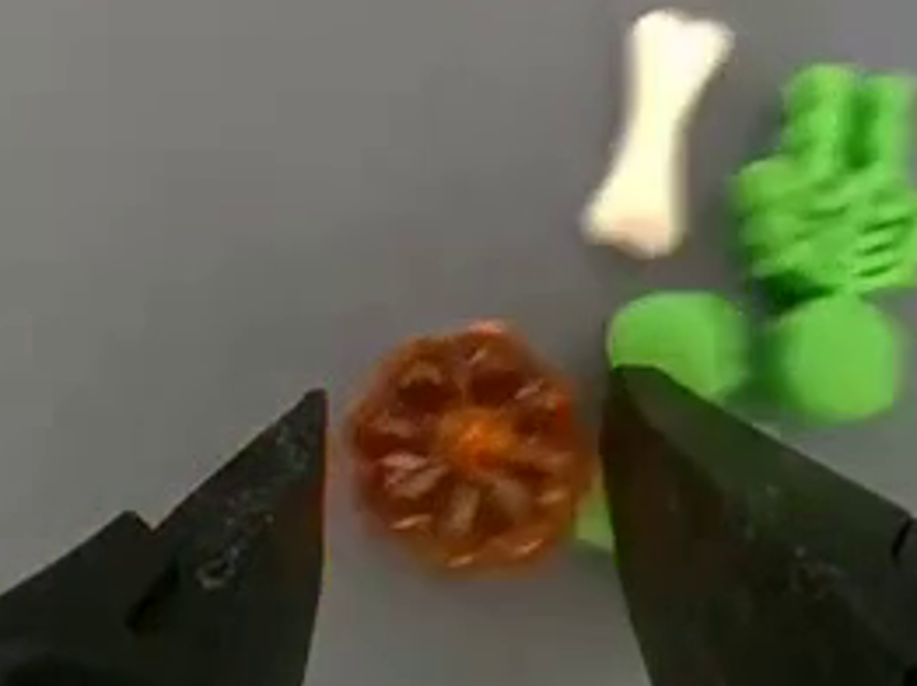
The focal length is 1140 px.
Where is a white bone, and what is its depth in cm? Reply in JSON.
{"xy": [649, 134], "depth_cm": 11.2}
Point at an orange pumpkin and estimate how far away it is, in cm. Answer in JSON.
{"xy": [463, 446], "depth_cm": 10.6}
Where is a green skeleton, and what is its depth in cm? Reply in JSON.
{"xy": [831, 218], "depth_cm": 10.8}
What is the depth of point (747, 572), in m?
0.074
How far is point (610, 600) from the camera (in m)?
0.113
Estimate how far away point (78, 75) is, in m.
0.115
